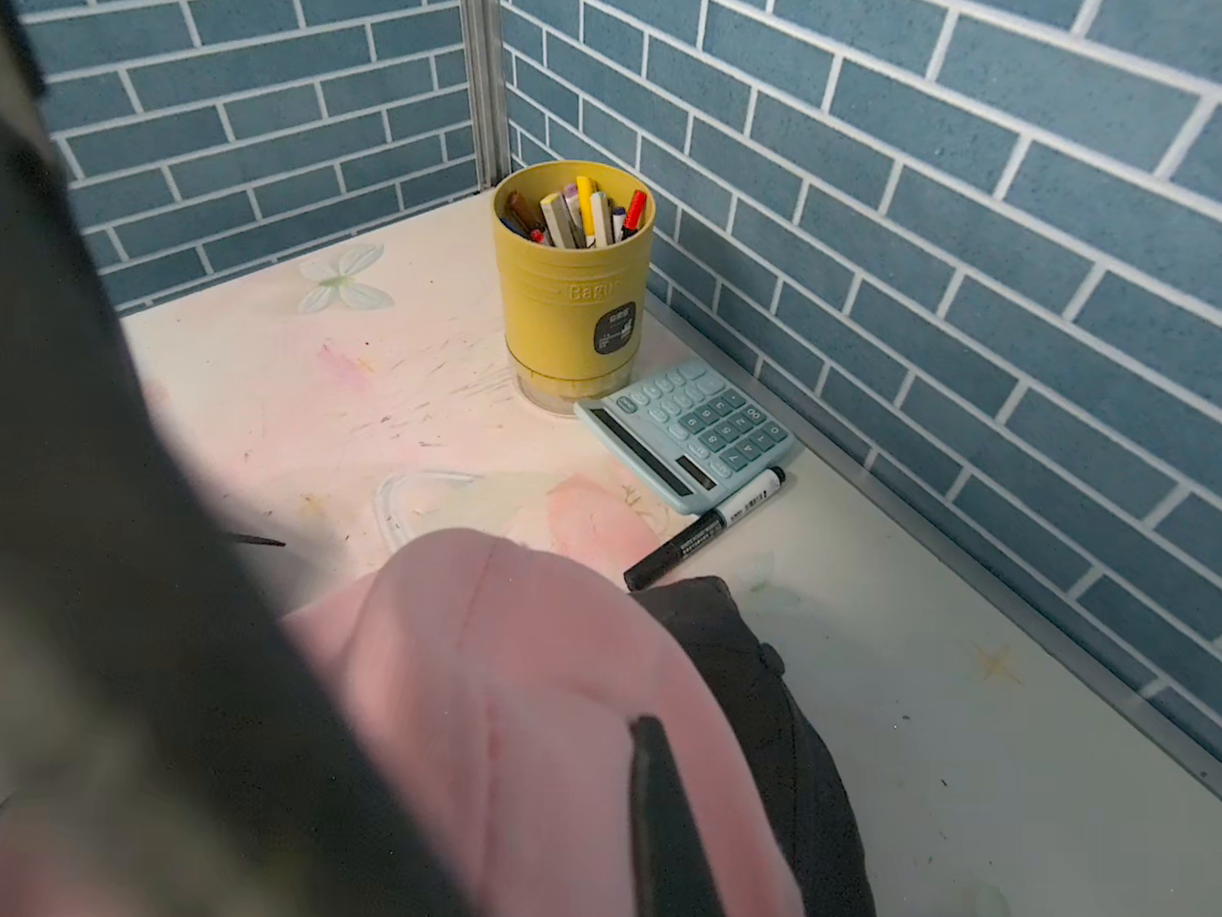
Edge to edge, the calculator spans 116 millimeters.
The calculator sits 502 millimeters from the camera.
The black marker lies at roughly 479 millimeters from the camera.
